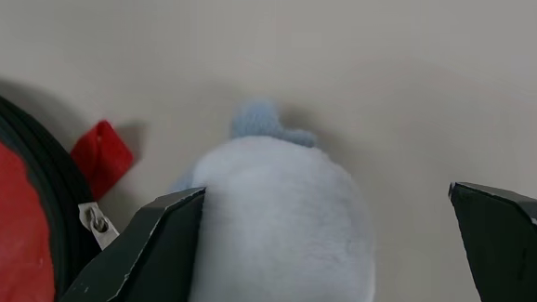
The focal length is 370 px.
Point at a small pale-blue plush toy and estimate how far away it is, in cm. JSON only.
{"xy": [278, 243], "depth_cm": 8.9}
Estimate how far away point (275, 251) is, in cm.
8.8
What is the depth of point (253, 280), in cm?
8.6
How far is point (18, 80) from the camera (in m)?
0.171
